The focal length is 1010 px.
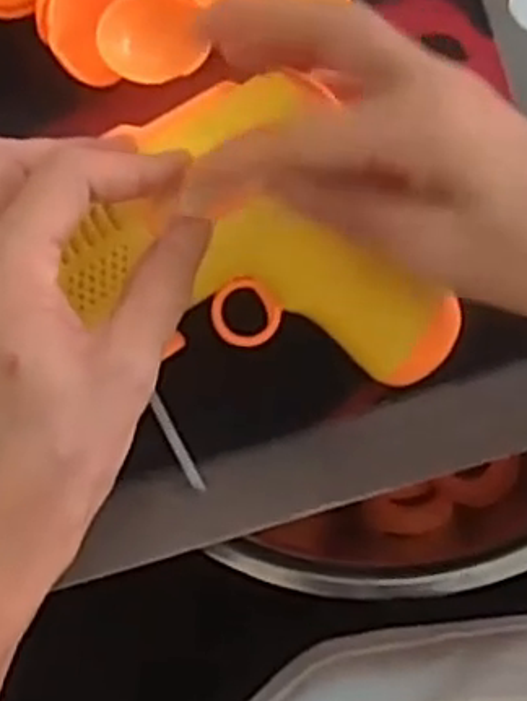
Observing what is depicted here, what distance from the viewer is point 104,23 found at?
1.250 ft

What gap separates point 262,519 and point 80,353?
0.390ft

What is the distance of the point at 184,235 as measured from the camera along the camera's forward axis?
0.323m

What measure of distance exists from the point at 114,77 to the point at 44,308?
138 millimetres

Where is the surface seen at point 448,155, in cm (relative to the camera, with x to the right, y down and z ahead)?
(5.2, -5.5, 27.7)

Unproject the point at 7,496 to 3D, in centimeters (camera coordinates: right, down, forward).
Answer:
(-6.9, 3.9, 28.5)

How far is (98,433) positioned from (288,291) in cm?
9.6

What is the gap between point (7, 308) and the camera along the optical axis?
28.1 centimetres

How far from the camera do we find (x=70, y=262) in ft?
1.078

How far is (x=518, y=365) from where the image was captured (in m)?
0.372

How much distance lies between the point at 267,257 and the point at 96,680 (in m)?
0.239

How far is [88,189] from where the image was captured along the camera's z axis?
297 millimetres

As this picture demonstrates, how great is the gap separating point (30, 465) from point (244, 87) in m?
0.147

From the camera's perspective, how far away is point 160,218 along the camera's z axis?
0.329m

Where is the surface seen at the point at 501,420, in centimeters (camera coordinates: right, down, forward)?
(8.9, 2.6, 37.3)

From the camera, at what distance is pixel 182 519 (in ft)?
1.239

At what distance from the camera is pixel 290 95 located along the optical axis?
33.4 centimetres
